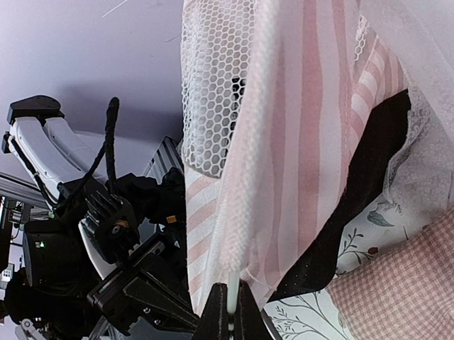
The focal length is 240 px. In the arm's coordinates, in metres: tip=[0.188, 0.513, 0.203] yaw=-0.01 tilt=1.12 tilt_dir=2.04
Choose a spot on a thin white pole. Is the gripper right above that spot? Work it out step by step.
Thin white pole: at (232, 287)
Going straight down, the gripper lands at: (346, 277)
Gap right in the picture ~ 0.014 m, ignoring height (the point only appears left of the landing spot because of the viewpoint)
Gap up in the picture ~ 0.002 m
Picture right, in the arm's axes = (cos(yaw), sin(yaw)) = (cos(-0.01), sin(-0.01)) = (1.000, -0.010)
Picture up, in the arm's axes = (-sin(yaw), cos(yaw)) = (0.010, 1.000)
Move = gap right * picture right + gap up * picture up = 0.014 * (1.000, -0.010) + 0.002 * (0.010, 1.000) = (0.014, 0.002) m
Target = tip + move = (0.188, 0.513) + (0.014, 0.002) = (0.202, 0.515) m
Distance to move = sqrt(0.014**2 + 0.002**2) = 0.014 m
Lined up (within 0.02 m)? 0.014 < 0.02, so yes
